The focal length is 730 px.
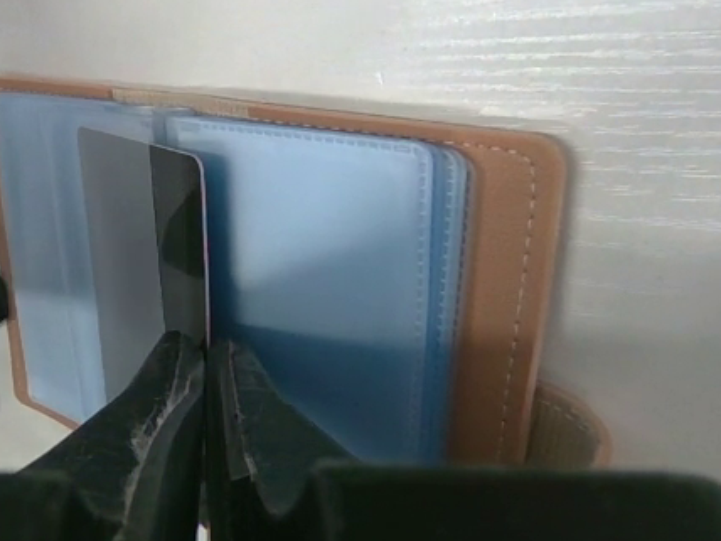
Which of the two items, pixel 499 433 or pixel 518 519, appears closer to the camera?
pixel 518 519

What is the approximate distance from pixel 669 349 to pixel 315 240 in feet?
0.20

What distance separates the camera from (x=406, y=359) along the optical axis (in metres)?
0.14

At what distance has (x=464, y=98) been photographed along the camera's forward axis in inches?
4.79

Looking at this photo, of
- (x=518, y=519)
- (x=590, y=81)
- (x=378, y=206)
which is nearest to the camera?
(x=518, y=519)

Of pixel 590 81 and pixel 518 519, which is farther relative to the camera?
pixel 590 81

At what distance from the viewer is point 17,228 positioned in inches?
7.85

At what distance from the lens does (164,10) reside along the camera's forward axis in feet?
0.49

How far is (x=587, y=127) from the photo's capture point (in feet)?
0.37

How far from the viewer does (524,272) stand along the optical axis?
0.406 feet

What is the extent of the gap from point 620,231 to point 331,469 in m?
0.09

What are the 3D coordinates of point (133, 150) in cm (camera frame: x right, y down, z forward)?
(-5.2, -2.8, 16.0)

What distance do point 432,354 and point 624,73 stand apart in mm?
56

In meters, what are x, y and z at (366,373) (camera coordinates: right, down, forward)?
(0.001, 0.020, 0.144)

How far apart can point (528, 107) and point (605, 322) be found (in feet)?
0.12

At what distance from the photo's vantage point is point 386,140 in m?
0.13

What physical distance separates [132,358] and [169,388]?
0.08 m

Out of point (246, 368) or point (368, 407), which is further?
point (368, 407)

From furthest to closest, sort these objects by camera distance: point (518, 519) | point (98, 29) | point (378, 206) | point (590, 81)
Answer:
point (98, 29) > point (378, 206) > point (590, 81) > point (518, 519)

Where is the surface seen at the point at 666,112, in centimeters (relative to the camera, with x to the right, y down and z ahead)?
(4.0, -2.1, 10.7)

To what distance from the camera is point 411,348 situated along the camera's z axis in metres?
0.14

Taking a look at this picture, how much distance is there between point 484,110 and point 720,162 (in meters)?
0.03

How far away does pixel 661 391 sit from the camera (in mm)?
120
